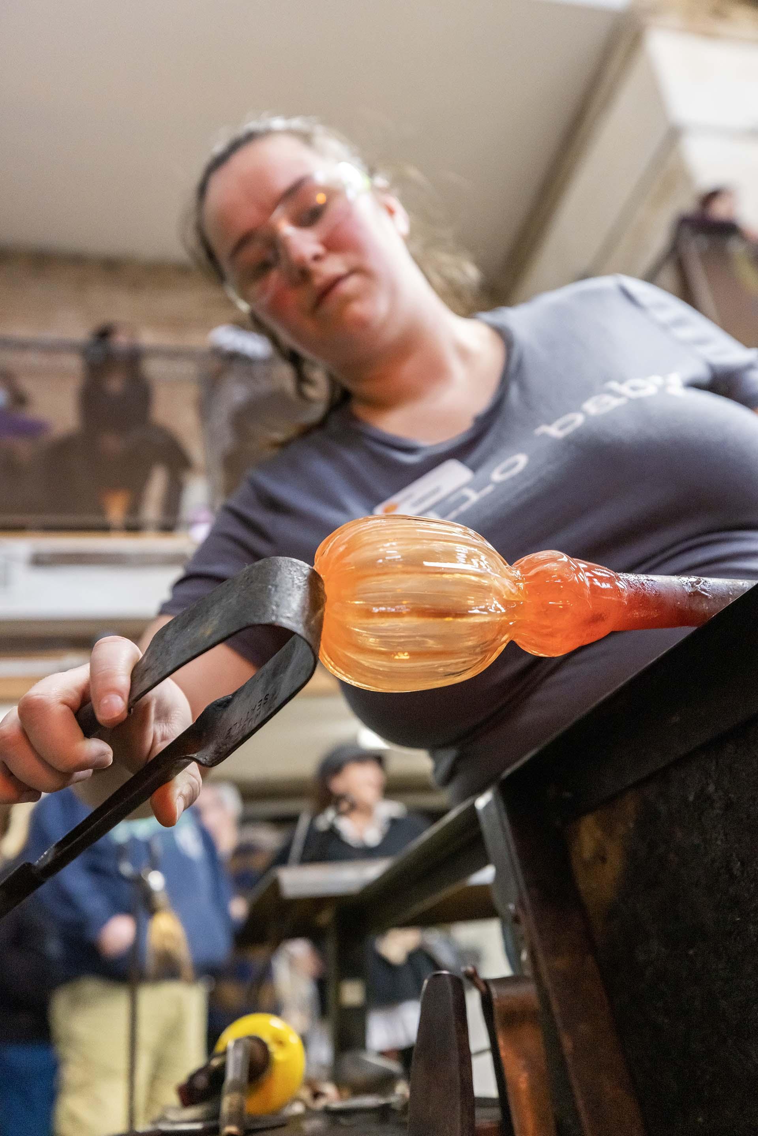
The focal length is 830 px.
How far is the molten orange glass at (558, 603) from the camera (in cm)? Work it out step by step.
Endpoints: (325, 587), (750, 587)
Physical size ≈ 22.3 cm
Size in pixels = 750 − 325 = 425 px
Depth = focal length × physical size ÷ size in pixels = 830 × 22.3 ÷ 425 = 43.6 cm
